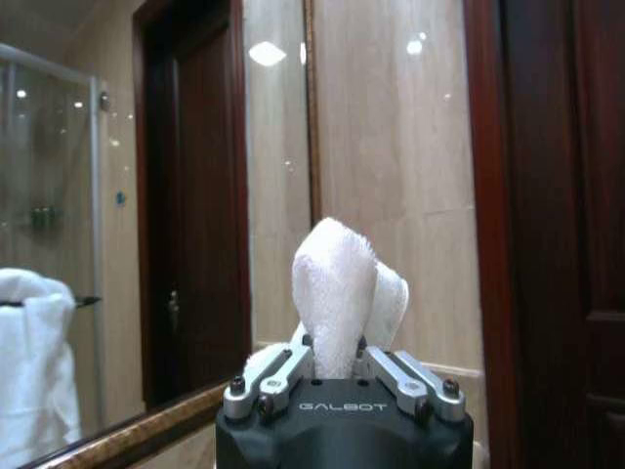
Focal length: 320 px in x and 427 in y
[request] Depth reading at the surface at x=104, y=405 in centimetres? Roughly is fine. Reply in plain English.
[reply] The distance between the lens and the surface at x=104, y=405 is 167 centimetres.
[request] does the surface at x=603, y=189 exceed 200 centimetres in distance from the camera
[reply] nope
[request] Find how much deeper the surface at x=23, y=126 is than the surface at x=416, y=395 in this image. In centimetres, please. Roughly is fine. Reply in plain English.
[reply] The distance from the camera to the surface at x=23, y=126 exceeds that to the surface at x=416, y=395 by 148 centimetres.
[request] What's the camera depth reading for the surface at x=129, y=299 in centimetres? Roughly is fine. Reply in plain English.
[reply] Seen from the camera, the surface at x=129, y=299 lies at a depth of 159 centimetres.
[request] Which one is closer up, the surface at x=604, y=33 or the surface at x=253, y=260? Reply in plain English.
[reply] Of the two, the surface at x=604, y=33 and the surface at x=253, y=260, the one nearest the camera is the surface at x=604, y=33.
